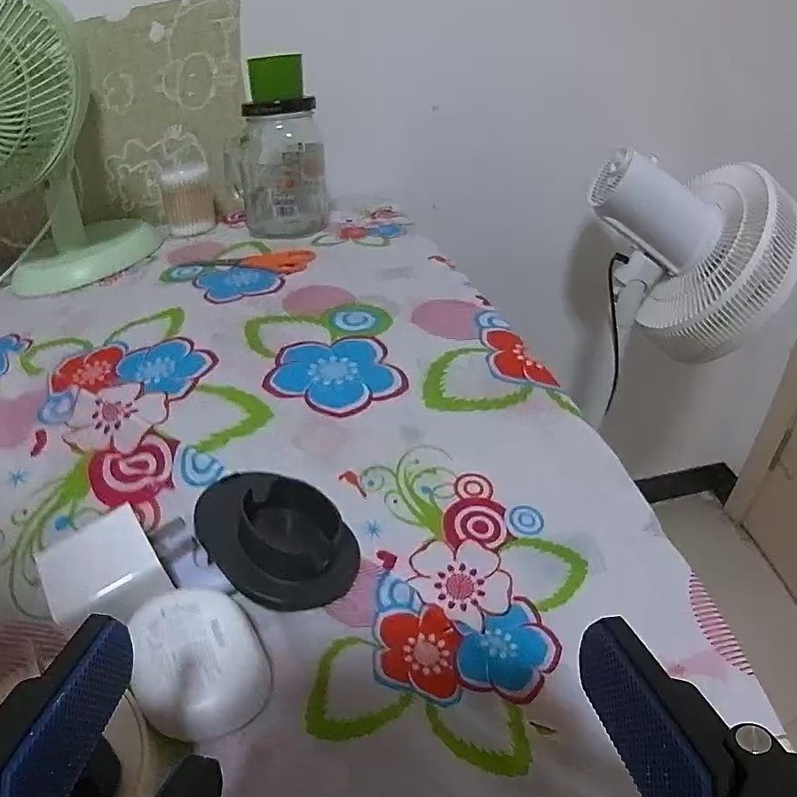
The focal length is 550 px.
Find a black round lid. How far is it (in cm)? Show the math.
Position in the image: (277, 537)
Edges: (226, 576), (331, 501)
Apparent size = √((331 − 226)² + (576 − 501)²) = 129 px
Physical size ≈ 4.8 cm
Depth = focal length × physical size / apparent size = 550 × 4.8 / 129 = 20.5 cm
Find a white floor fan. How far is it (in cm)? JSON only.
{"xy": [711, 268], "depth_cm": 50.2}
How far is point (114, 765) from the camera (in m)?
0.137
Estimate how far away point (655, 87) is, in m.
0.544
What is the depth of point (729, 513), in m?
1.133
